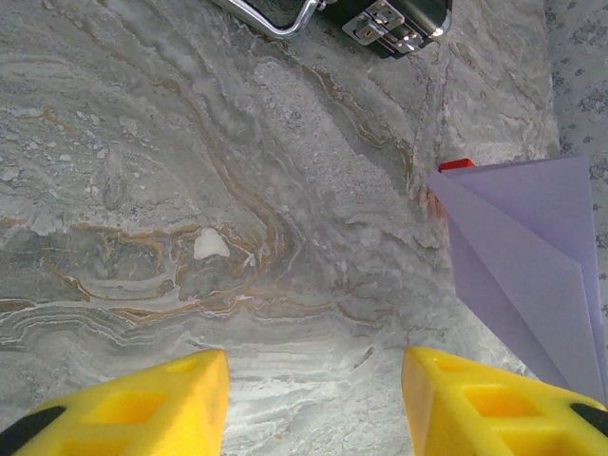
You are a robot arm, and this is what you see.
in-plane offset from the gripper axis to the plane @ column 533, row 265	right: 13.5 cm, then down: 4.6 cm
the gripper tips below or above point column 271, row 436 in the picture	above
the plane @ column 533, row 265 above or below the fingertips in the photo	above
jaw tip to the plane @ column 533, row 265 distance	19.1 cm
